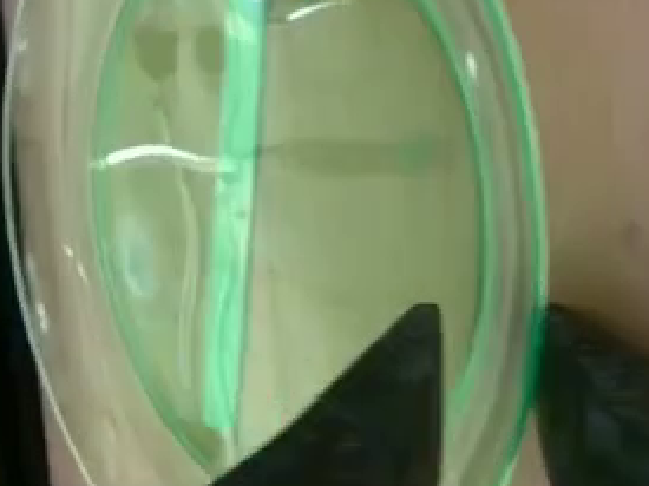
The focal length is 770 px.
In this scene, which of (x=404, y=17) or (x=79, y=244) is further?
(x=79, y=244)

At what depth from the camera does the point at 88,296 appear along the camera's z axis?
200 mm

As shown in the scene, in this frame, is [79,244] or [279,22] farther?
[79,244]

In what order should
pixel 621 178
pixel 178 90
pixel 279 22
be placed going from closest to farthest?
1. pixel 621 178
2. pixel 279 22
3. pixel 178 90

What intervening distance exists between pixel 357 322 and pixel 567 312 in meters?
0.040

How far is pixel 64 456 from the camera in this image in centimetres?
23.6

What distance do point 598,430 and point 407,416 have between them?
21 mm

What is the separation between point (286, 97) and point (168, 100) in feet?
0.124

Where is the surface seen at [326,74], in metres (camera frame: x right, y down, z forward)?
(0.001, -0.028, 0.125)

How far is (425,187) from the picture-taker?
0.368ft

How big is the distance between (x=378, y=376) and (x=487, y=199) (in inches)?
1.35

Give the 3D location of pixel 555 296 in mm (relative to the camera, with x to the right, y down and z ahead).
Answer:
(31, 7, 98)

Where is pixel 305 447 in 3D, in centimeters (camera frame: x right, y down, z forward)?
(-0.1, 1.8, 6.7)

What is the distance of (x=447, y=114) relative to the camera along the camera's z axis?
107mm

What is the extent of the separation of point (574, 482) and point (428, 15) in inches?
2.58

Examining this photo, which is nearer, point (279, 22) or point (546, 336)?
point (546, 336)

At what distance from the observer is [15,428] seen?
0.242 m

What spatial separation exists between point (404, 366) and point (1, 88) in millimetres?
190

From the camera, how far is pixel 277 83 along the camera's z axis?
134mm

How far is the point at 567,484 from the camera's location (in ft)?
0.295

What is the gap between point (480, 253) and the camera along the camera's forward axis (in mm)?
106

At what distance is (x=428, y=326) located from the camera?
0.319 ft

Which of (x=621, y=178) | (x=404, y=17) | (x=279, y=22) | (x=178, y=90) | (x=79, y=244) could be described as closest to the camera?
(x=621, y=178)
